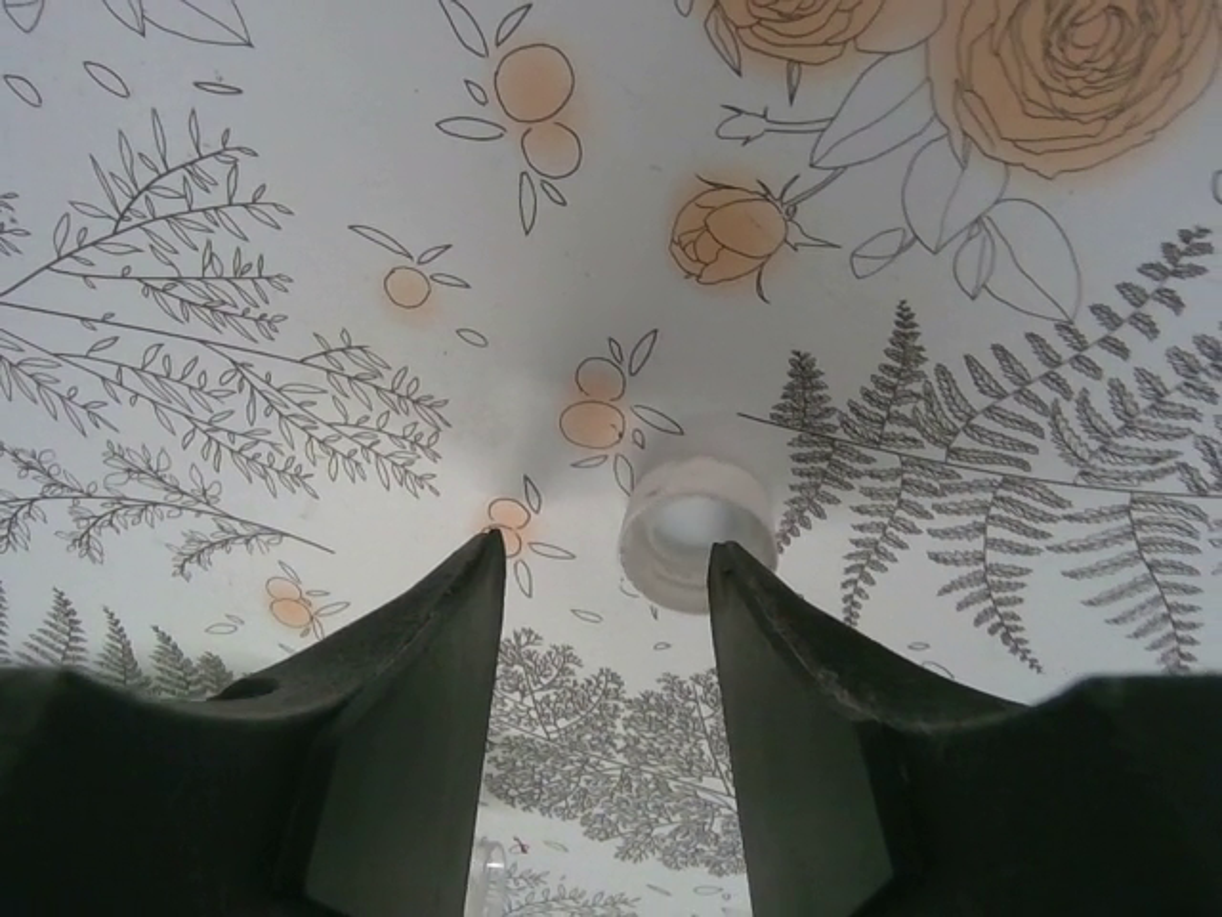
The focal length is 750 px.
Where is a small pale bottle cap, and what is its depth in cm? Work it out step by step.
Location: (695, 530)
Edge pixels: (619, 553), (766, 519)
Span in the image = √((766 − 619)² + (553 − 519)²) = 151 px
Physical span ≈ 3.2 cm
Distance = focal length × physical span / span in the image = 750 × 3.2 / 151 = 15.9 cm
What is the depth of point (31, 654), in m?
0.20
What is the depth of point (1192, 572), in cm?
15.1
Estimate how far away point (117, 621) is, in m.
0.19
